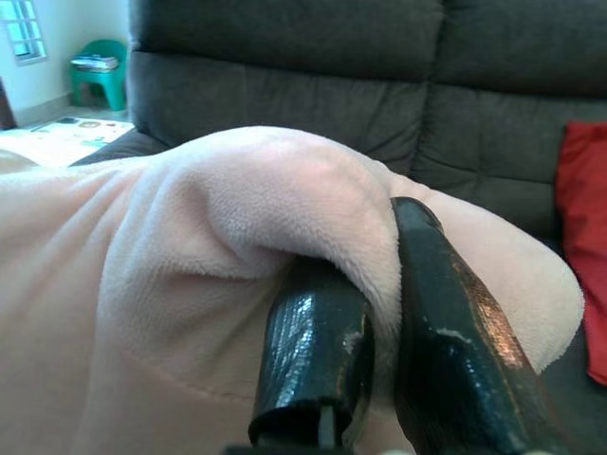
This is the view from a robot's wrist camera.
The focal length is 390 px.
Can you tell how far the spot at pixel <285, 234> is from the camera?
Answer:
about 6.3 centimetres
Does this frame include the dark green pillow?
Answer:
no
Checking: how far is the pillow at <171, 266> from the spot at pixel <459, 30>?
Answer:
about 93.9 centimetres
